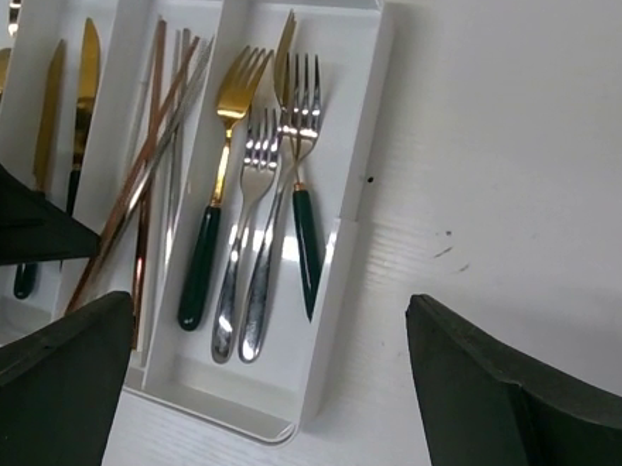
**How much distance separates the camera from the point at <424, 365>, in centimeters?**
About 13.1 cm.

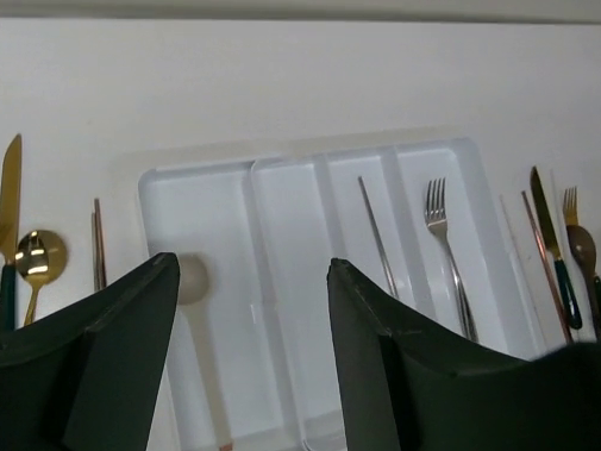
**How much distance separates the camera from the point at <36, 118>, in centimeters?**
About 40.1 cm.

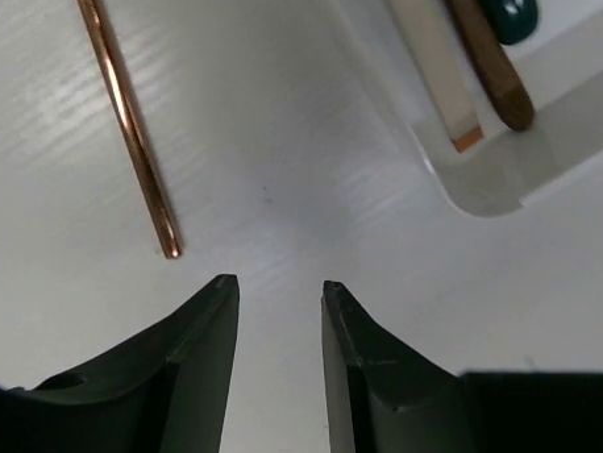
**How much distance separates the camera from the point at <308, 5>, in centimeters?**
About 16.4 cm.

